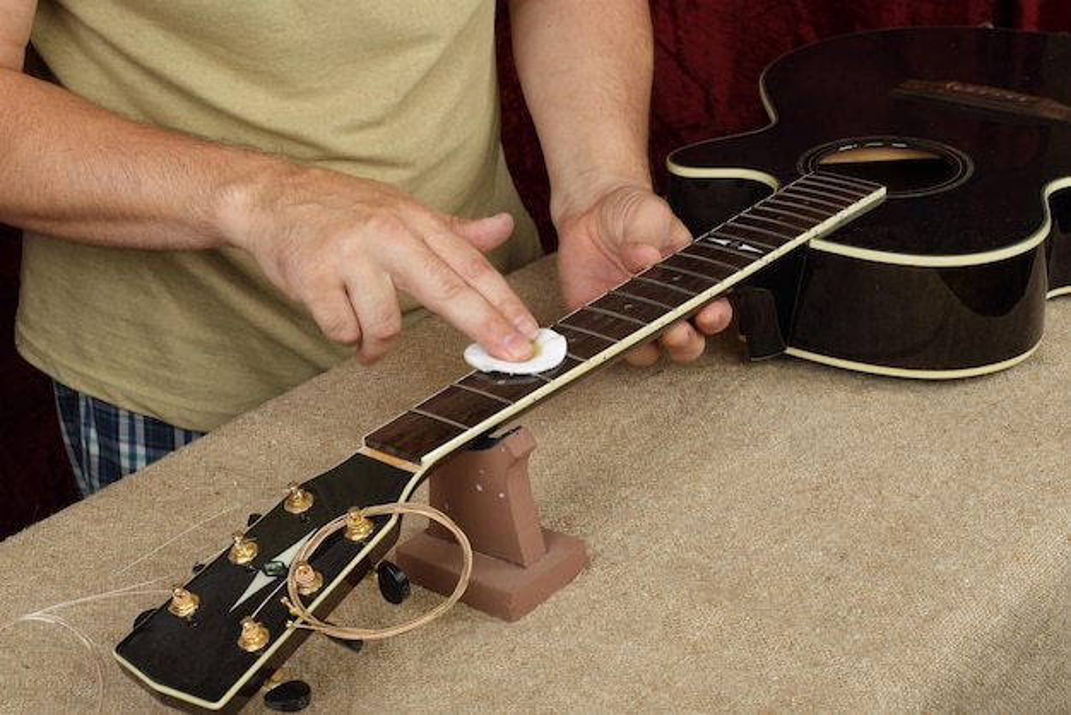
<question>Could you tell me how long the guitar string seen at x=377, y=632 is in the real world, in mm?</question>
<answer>95</answer>
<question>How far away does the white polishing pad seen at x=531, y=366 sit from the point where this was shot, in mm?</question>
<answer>1269</answer>
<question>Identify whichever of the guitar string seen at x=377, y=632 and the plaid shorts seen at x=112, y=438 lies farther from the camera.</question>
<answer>plaid shorts</answer>
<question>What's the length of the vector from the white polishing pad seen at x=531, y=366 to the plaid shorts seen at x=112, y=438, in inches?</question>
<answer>20</answer>
